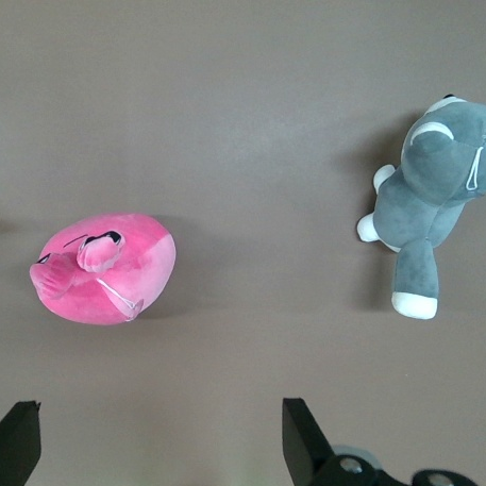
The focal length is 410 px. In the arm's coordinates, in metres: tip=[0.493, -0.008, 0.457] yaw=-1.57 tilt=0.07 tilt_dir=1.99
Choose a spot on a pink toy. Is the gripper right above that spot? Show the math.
Pink toy: at (106, 267)
Spot straight below the gripper: (198, 251)
Offset right in the picture: about -0.095 m
Offset up in the picture: about 0.006 m (measured parallel to the ground, though from here the point appears below the landing spot)
Picture right, in the arm's axes = (cos(yaw), sin(yaw)) = (cos(-1.57), sin(-1.57)) = (0.001, -1.000)
Picture up, in the arm's axes = (-sin(yaw), cos(yaw)) = (1.000, 0.001)
Move = offset right * picture right + offset up * picture up = -0.095 * (0.001, -1.000) + 0.006 * (1.000, 0.001) = (0.006, 0.095) m
New position = tip + move = (0.493, -0.008) + (0.006, 0.095) = (0.499, 0.087) m
Distance to move = sqrt(0.006^2 + 0.095^2) = 0.095 m
Lined up (within 0.02 m)? 0.095 >= 0.02, so no
